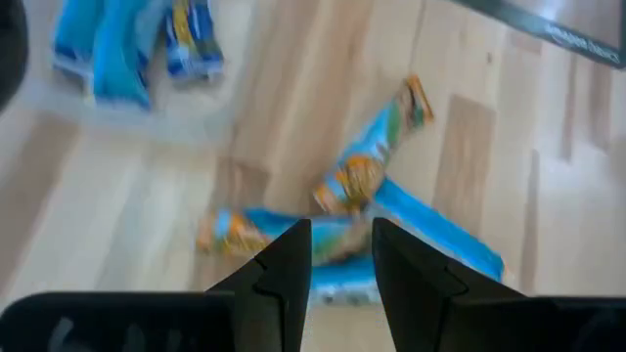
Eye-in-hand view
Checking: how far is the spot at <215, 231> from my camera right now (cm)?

20

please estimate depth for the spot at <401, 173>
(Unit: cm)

26

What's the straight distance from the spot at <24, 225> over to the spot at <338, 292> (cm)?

20

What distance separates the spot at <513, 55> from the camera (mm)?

306

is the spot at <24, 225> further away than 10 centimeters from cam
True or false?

true

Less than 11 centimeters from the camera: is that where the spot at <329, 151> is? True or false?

false

